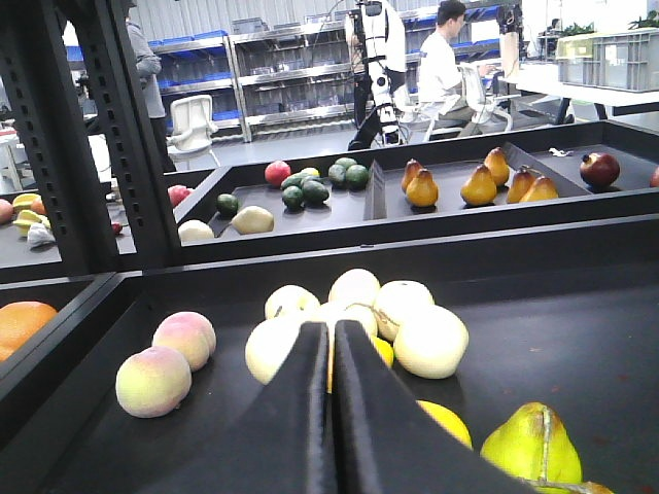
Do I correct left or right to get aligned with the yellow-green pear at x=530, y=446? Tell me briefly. Confirmed: right.
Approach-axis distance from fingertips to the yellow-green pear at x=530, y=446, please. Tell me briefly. About 7.8 inches along the axis.
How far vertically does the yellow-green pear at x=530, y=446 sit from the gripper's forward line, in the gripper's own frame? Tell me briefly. Around 8.5 inches down, I think.
